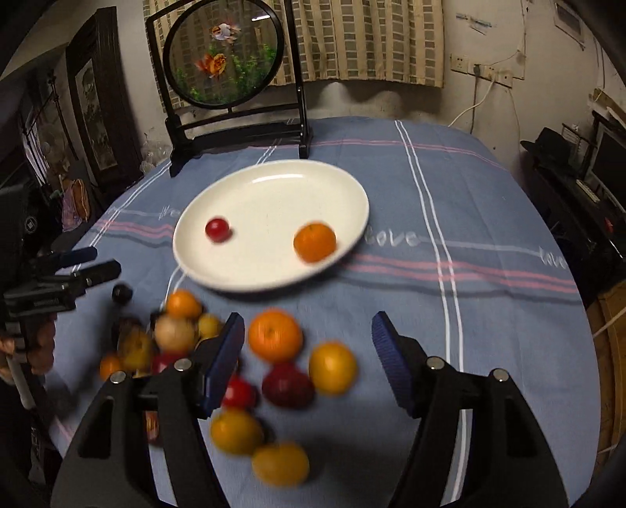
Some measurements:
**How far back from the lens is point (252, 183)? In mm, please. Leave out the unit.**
373

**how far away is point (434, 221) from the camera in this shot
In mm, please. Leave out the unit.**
276

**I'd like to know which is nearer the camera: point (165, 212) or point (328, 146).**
point (165, 212)

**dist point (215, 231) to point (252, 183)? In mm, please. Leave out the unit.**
126

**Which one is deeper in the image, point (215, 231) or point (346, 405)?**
point (215, 231)

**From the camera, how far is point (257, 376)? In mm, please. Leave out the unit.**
184

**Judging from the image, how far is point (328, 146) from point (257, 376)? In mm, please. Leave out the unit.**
450

